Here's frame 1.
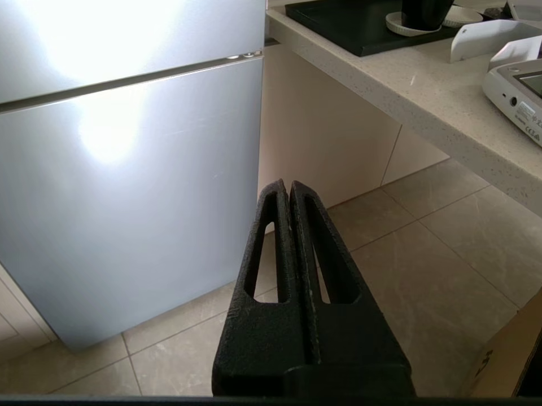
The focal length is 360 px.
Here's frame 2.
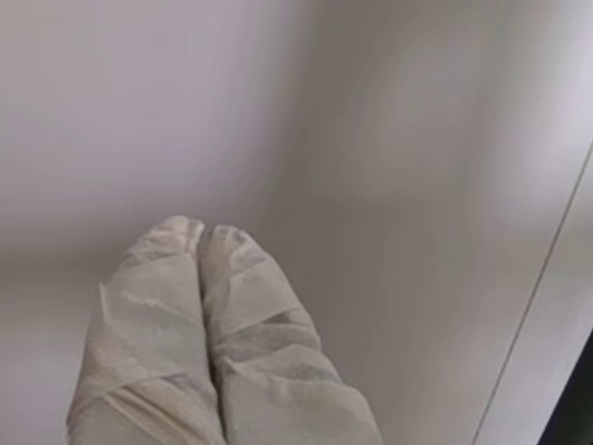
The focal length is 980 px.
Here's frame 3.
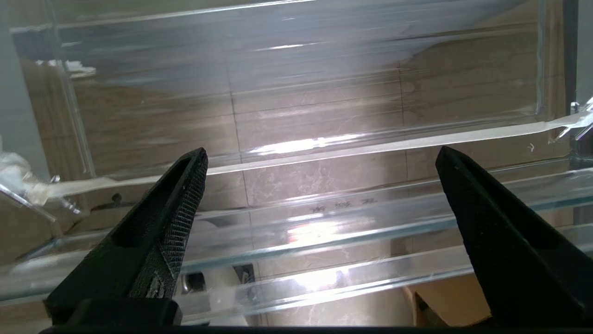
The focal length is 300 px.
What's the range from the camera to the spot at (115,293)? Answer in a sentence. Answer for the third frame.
That's 6.1 cm.
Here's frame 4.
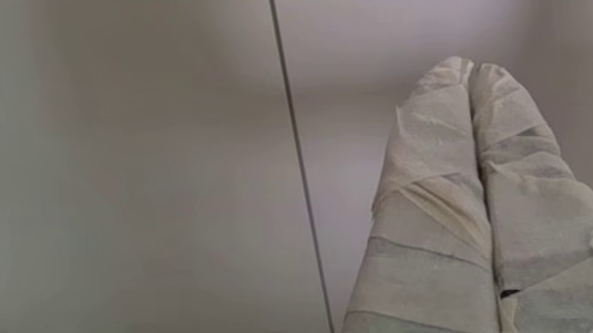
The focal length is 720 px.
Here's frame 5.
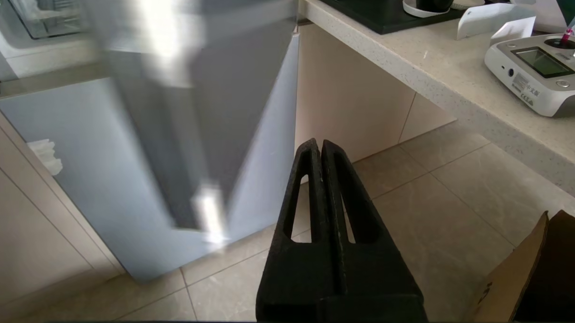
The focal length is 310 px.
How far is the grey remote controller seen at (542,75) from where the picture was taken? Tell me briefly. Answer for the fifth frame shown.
43.9 cm from the camera.
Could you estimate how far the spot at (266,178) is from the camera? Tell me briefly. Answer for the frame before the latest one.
About 83.0 cm from the camera.
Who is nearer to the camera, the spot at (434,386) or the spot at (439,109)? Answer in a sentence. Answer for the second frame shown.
It looks like the spot at (439,109) is nearer.
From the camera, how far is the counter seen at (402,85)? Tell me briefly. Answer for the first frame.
About 57.0 cm from the camera.
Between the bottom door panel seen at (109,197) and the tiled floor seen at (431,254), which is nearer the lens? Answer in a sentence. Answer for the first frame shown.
That would be the bottom door panel.
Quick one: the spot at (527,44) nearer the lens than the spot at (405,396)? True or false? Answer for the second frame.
true
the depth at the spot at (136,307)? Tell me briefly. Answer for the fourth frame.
Estimated at 102.2 cm.
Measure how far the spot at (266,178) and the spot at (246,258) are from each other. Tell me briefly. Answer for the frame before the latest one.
Best guess: 15.3 cm.
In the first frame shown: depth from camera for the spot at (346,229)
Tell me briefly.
Somewhere near 144.6 cm.
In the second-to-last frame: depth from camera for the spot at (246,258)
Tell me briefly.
Roughly 94.1 cm from the viewpoint.
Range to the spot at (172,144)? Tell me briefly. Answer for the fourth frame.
78.6 cm or so.
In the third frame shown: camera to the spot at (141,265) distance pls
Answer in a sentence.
It's 6.8 cm away.
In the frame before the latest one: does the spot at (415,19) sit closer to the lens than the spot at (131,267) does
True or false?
true
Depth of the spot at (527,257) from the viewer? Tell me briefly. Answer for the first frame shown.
140.9 cm.
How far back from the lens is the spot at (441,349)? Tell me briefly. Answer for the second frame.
Maybe 87.6 cm.
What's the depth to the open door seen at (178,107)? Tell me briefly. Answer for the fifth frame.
71.7 cm or so.
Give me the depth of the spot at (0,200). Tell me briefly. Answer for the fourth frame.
85.2 cm from the camera.
